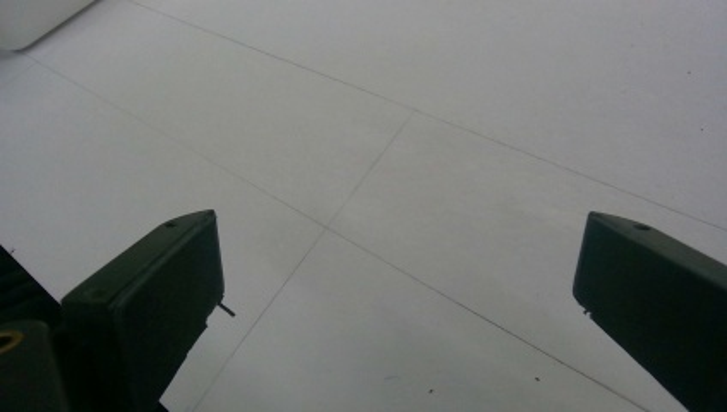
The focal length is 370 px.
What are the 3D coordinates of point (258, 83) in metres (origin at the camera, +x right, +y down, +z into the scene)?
(-0.074, -0.086, 0.261)

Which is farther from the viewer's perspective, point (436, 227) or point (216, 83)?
point (216, 83)

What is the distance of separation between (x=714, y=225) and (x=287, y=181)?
21.5cm

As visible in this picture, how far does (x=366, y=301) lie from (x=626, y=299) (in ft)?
0.38

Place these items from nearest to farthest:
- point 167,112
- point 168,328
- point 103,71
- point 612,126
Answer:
point 168,328, point 612,126, point 167,112, point 103,71

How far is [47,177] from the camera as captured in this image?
24.5cm

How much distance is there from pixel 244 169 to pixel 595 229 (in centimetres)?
19.0

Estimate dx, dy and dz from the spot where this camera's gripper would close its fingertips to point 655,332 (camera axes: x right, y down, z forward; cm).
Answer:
(5.1, 1.9, -3.7)

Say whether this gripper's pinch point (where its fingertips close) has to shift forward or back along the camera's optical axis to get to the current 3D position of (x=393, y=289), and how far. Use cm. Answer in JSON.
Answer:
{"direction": "forward", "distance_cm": 6.8}

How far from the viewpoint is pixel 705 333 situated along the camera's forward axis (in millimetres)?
66

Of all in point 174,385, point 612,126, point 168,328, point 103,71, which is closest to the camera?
point 168,328

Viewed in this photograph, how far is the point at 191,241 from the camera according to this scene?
7.7 cm

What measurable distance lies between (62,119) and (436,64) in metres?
0.27

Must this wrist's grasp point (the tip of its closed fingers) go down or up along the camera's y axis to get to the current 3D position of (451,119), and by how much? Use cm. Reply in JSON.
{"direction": "up", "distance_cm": 5.8}

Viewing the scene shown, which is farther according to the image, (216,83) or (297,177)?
(216,83)

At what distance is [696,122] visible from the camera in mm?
201

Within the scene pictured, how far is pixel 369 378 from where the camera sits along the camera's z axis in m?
0.16

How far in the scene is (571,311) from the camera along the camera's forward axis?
16.5 cm

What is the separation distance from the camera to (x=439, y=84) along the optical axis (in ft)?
0.78

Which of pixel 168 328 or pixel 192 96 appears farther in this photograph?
pixel 192 96

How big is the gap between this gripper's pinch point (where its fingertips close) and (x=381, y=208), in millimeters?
90

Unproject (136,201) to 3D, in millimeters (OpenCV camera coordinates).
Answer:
(-138, -2, 226)

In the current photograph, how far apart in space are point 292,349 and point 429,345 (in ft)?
0.21

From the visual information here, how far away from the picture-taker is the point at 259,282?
191mm

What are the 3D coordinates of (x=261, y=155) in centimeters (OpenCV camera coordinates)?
(-6.3, -3.1, 23.0)

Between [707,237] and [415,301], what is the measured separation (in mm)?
138

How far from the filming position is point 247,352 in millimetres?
175
